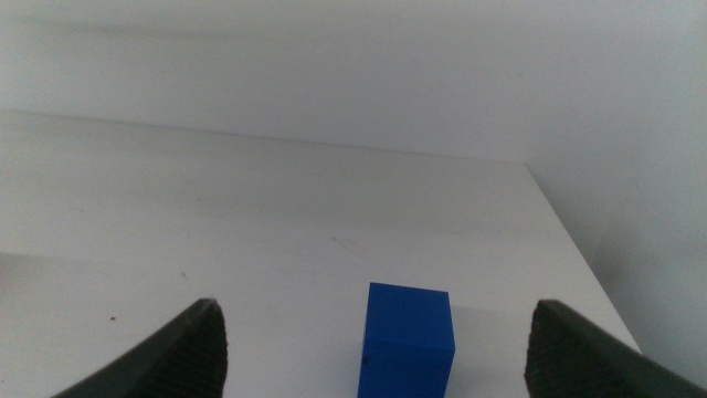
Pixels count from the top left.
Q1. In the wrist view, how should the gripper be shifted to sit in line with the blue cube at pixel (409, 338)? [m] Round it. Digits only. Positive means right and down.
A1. (0.02, 0.09)

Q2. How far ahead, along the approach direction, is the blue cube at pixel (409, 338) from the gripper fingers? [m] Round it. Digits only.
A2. 0.12

